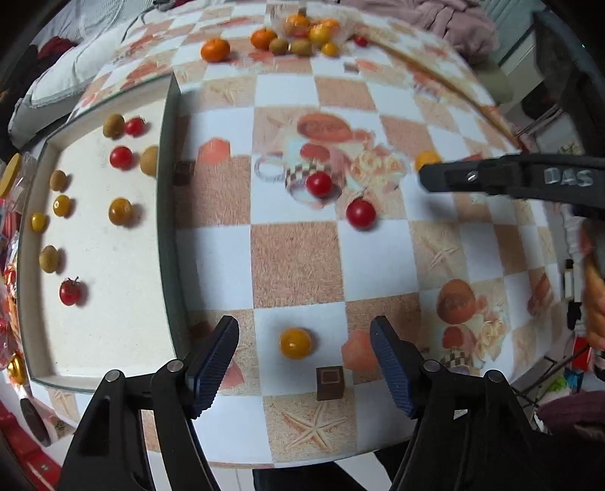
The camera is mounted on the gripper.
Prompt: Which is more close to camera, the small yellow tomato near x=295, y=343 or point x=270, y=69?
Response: The small yellow tomato near x=295, y=343.

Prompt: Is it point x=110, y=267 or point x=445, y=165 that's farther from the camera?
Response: Point x=110, y=267.

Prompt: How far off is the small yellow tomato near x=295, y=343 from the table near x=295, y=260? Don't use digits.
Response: Six centimetres.

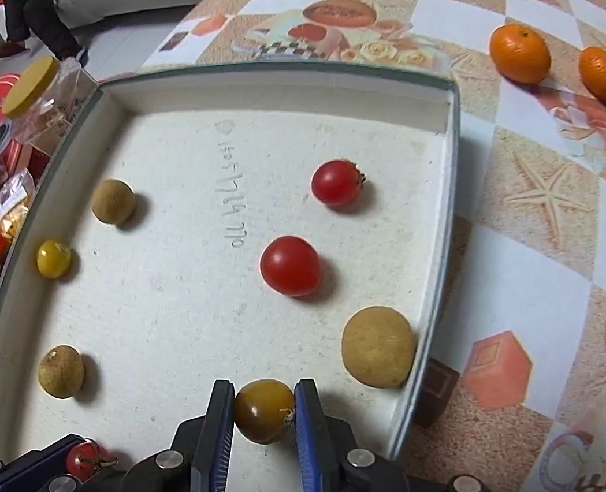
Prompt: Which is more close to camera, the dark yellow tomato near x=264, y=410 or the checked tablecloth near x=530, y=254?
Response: The dark yellow tomato.

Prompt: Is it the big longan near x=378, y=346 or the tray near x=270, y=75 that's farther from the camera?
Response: The tray.

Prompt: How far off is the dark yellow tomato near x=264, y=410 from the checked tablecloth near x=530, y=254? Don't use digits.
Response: Thirteen centimetres.

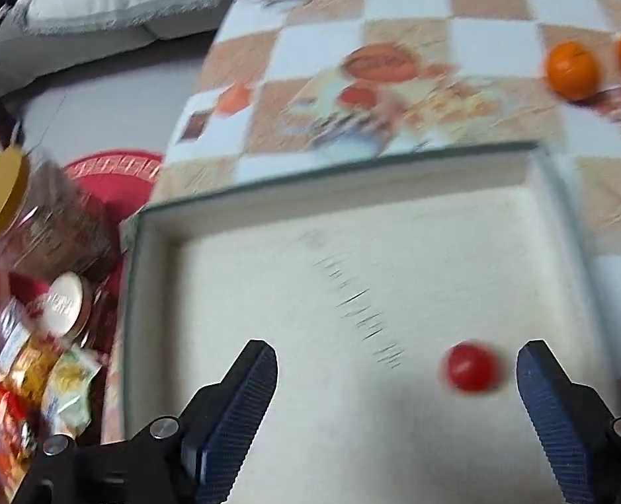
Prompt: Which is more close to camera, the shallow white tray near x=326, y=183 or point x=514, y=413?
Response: Point x=514, y=413.

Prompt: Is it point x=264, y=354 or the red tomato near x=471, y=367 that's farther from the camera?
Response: The red tomato near x=471, y=367.

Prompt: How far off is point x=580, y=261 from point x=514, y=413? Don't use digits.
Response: Seven centimetres.

